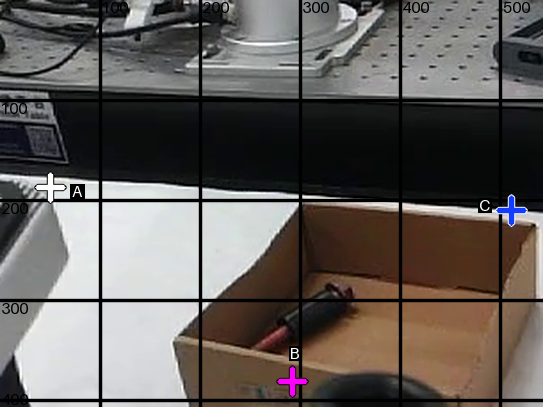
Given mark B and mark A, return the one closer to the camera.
mark B
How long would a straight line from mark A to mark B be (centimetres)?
39 centimeters
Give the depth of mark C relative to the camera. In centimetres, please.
62 centimeters
